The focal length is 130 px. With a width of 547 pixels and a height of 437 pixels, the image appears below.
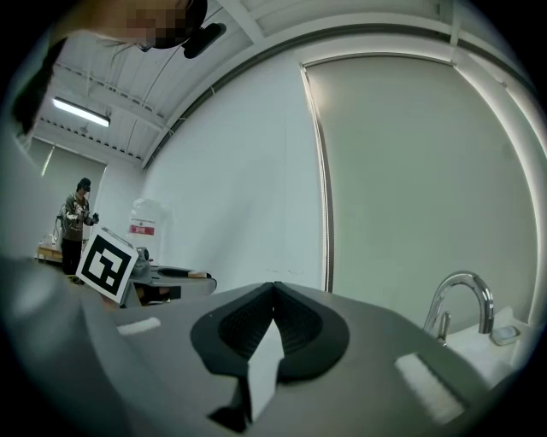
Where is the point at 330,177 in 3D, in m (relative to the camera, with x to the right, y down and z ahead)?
(0.231, -0.169, 0.494)

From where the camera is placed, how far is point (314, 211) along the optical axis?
33.4cm

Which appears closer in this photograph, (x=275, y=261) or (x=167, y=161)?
(x=275, y=261)

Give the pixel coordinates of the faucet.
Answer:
(485,305)

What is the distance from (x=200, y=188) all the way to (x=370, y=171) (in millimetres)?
803

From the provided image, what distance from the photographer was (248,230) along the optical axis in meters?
0.424

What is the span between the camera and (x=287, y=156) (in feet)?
1.341

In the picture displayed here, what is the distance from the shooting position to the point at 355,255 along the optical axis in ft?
1.305

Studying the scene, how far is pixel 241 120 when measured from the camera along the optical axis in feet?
1.965

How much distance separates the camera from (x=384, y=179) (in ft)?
1.280

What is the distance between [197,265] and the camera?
0.532m

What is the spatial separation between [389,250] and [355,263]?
0.419 feet

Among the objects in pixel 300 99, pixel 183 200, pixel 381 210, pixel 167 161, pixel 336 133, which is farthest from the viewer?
pixel 167 161

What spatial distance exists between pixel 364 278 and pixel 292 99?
2.578 ft

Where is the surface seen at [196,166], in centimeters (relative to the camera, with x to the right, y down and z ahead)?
(-50.3, -33.7, 72.6)

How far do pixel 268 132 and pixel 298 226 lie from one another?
16.07 inches

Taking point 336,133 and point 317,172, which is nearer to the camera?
point 317,172

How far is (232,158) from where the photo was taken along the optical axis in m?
0.551
